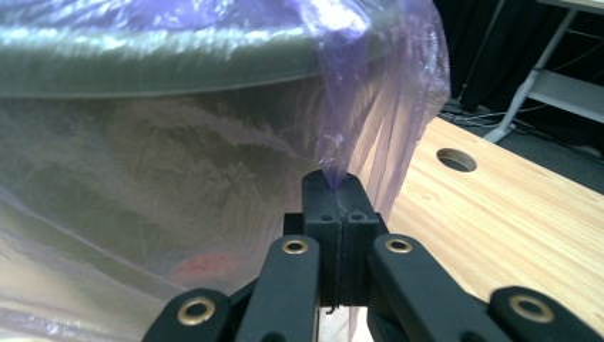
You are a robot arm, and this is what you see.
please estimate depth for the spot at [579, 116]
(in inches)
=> 63.6
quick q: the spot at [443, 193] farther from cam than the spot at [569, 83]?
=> no
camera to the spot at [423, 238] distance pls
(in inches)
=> 11.3
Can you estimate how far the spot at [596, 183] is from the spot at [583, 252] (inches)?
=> 64.1
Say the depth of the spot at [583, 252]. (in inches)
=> 11.4
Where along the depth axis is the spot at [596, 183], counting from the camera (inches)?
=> 57.5
